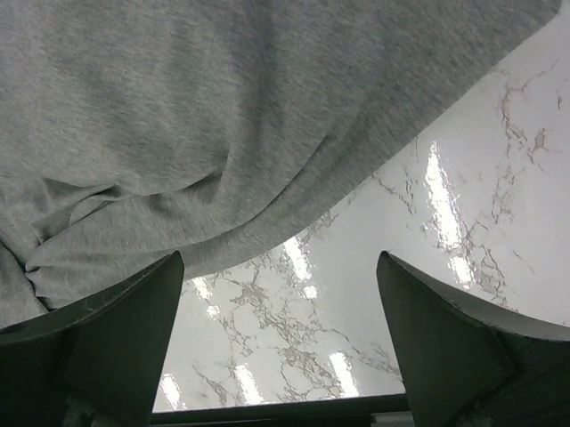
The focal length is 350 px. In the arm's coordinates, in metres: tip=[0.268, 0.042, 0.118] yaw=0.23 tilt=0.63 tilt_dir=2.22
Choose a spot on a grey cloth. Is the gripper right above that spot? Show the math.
Grey cloth: pixel (197, 128)
Spot straight below the gripper: (322, 202)
Offset right in the picture ~ -0.085 m
Offset up in the picture ~ 0.051 m
Picture right, in the arm's axes = (cos(yaw), sin(yaw)) = (cos(0.23), sin(0.23)) = (0.974, 0.228)
Picture up, in the arm's axes = (-sin(yaw), cos(yaw)) = (-0.228, 0.974)
Move = offset right * picture right + offset up * picture up = -0.085 * (0.974, 0.228) + 0.051 * (-0.228, 0.974) = (-0.094, 0.030) m
Goal = tip + move = (0.268, 0.042) + (-0.094, 0.030) = (0.174, 0.072) m
Length of the move = sqrt((-0.094)**2 + 0.030**2) = 0.099 m
Lined up (within 0.02 m)? 0.099 >= 0.02, so no
